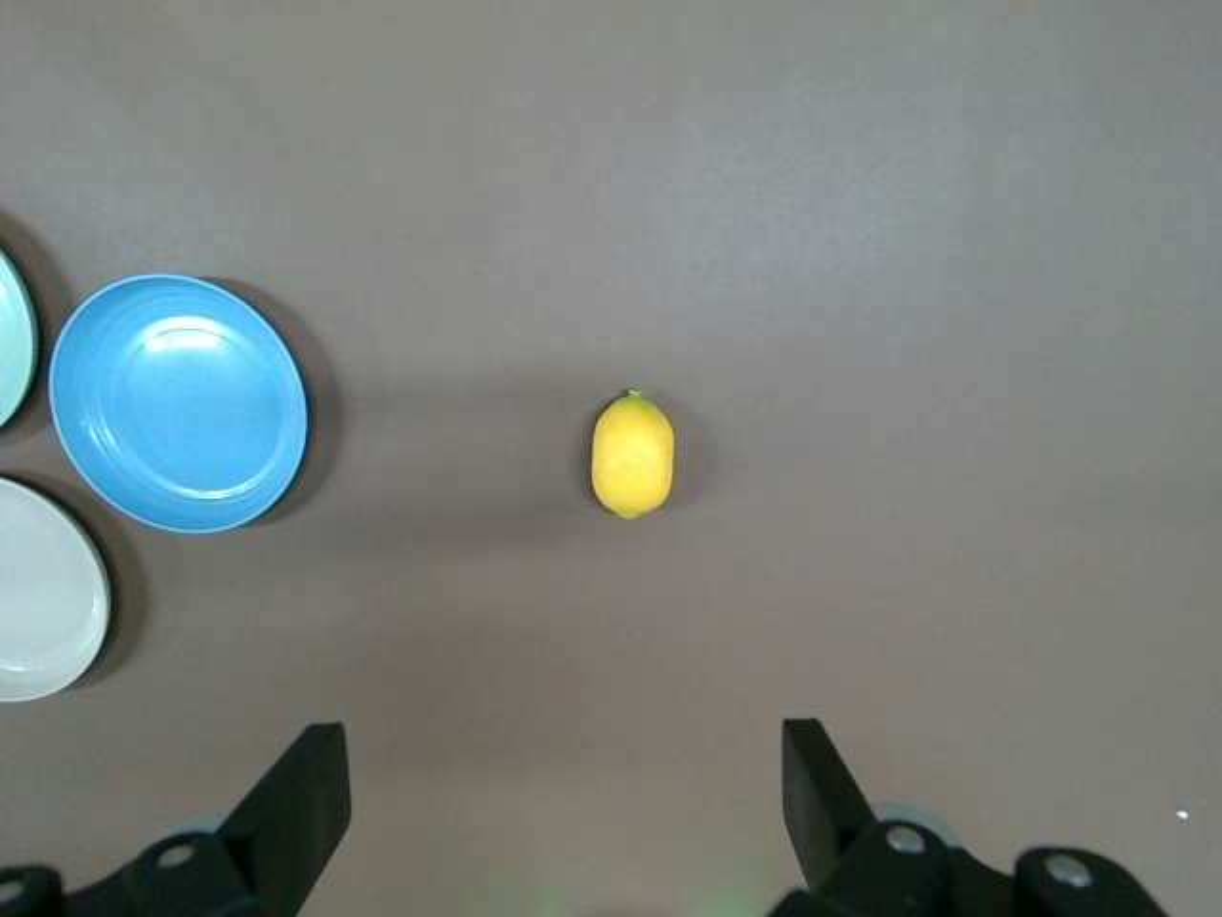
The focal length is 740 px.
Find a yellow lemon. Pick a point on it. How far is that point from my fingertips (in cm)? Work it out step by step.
Where the fingertips would meet: at (566, 730), depth ≈ 16.4 cm
Yellow lemon: at (631, 455), depth ≈ 51.3 cm
Forward = object depth − fingertip depth = 51.3 − 16.4 = 34.9 cm
Right of the fingertips ≈ 2.2 cm
Down from the fingertips ≈ -6.4 cm
Total distance = √(forward² + right² + down²) = √(34.9² + 2.2² + (-6.4)²) = 35.6 cm
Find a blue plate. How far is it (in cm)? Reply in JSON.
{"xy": [176, 404], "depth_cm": 57.4}
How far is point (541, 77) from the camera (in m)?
0.516
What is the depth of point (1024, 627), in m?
0.590
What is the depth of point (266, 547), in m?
0.606
